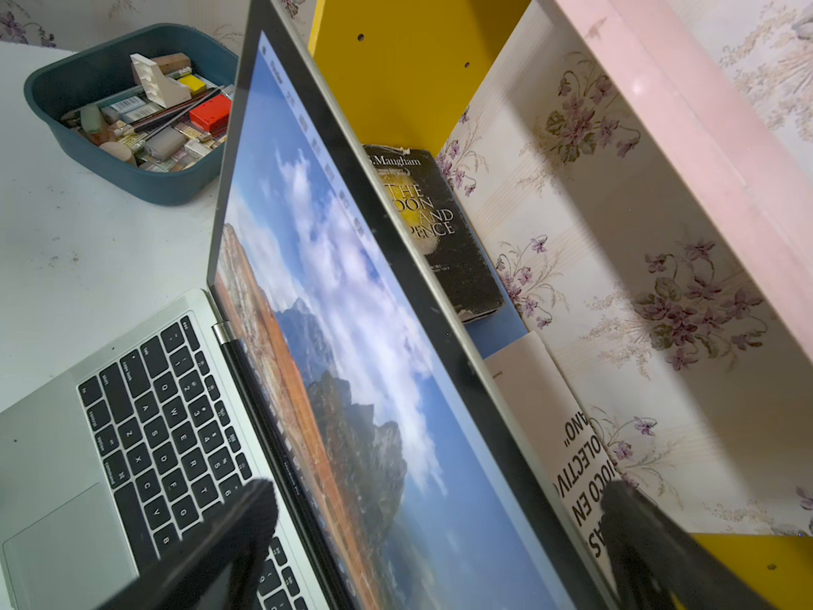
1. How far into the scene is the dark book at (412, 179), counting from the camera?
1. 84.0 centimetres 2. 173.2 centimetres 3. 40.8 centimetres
3. 40.8 centimetres
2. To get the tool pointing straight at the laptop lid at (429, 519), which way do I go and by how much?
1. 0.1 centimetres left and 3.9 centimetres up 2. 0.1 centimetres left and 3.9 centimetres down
2. 0.1 centimetres left and 3.9 centimetres down
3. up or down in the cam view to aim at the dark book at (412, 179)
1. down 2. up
2. up
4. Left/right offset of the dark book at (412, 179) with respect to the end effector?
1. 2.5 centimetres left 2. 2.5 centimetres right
1. 2.5 centimetres left
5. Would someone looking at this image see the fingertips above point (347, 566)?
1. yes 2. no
1. yes
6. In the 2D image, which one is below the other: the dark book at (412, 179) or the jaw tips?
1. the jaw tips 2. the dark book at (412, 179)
1. the jaw tips
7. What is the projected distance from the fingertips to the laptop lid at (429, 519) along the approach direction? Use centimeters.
1.9 centimetres
